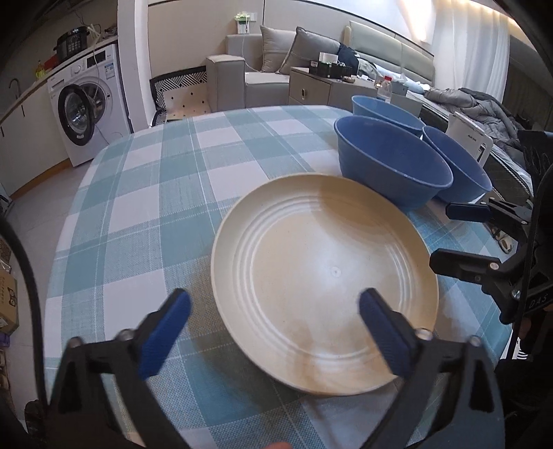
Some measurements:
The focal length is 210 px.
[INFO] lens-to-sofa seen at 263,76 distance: 127.3 cm.
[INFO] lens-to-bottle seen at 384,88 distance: 67.3 cm.
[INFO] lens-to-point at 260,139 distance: 36.2 cm.
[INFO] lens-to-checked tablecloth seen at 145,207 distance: 23.7 cm.
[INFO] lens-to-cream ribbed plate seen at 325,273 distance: 17.6 cm.
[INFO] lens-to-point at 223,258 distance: 15.2 cm.
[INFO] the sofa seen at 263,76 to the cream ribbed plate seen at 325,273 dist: 161.0 cm.
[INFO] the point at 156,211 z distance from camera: 23.4 cm.
